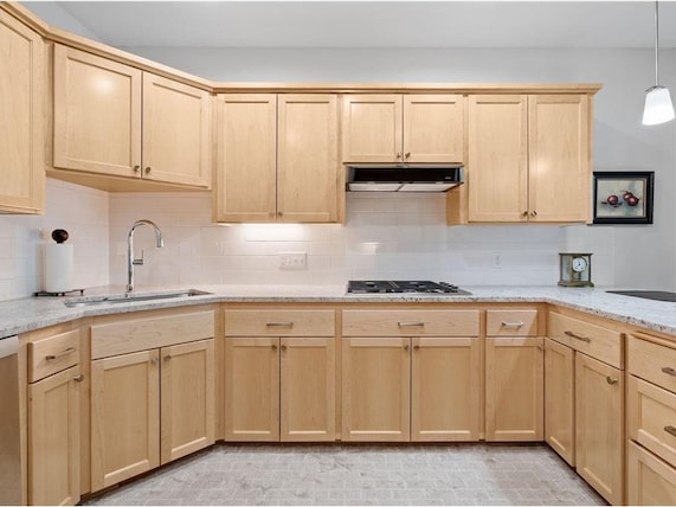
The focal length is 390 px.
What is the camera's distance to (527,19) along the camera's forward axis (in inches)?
101

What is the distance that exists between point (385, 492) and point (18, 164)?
2305 mm

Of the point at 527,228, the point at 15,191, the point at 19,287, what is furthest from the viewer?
the point at 527,228

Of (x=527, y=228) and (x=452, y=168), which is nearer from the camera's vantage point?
(x=452, y=168)

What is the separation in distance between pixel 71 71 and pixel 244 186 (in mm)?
1053

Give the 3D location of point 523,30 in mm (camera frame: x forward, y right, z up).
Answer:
(2694, 1291, 1547)

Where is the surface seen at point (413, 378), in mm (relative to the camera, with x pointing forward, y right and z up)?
(2268, 440, -722)

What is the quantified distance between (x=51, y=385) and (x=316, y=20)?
253 centimetres

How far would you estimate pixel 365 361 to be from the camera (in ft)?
7.52

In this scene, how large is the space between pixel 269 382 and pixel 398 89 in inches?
78.6

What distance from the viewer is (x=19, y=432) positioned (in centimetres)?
146

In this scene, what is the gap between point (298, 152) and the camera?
8.53 feet

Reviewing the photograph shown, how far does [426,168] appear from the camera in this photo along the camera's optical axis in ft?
7.89

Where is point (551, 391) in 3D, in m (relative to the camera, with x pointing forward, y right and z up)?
(2.19, 1.21, -0.78)

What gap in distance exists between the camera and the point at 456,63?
2933 mm

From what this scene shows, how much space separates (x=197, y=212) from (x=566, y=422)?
269 centimetres

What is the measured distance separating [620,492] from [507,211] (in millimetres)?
1601

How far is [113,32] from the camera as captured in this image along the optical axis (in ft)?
9.22

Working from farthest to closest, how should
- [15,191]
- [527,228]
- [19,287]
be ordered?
[527,228] > [19,287] > [15,191]

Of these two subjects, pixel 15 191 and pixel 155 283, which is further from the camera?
pixel 155 283

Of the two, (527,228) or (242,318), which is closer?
(242,318)

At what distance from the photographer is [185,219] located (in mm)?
2952

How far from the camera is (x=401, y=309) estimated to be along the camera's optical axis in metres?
2.28
